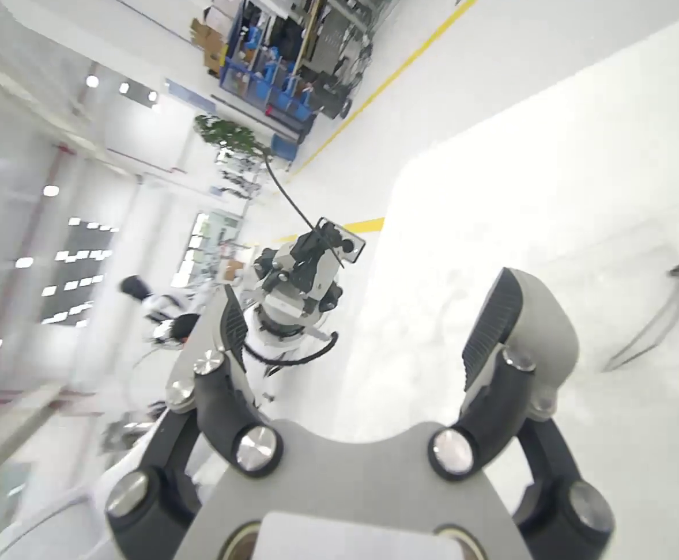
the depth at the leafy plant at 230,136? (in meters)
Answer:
About 5.18 m.
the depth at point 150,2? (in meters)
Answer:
About 3.73 m.
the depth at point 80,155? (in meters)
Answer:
About 5.16 m.
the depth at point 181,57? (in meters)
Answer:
About 4.09 m.
